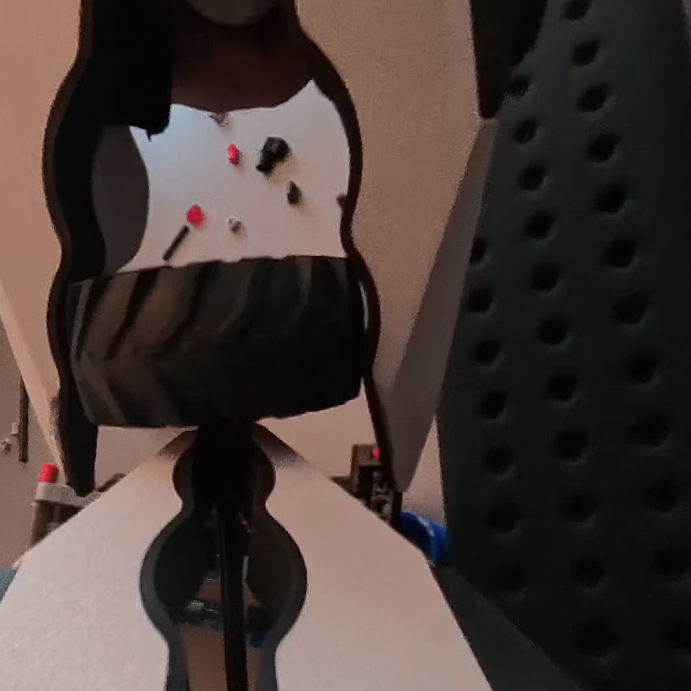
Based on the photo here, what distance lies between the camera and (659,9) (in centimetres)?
29.9

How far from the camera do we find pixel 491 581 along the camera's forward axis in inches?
9.30

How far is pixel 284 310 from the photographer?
0.375 feet

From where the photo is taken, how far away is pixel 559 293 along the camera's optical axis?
0.269 meters

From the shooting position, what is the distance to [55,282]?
12.3cm

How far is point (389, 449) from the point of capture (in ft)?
0.424

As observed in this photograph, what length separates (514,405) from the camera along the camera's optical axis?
0.850 ft

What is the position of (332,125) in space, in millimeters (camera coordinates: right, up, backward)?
(-12, 107, -392)

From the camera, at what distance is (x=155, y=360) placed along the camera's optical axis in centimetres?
10.9

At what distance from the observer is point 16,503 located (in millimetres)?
419
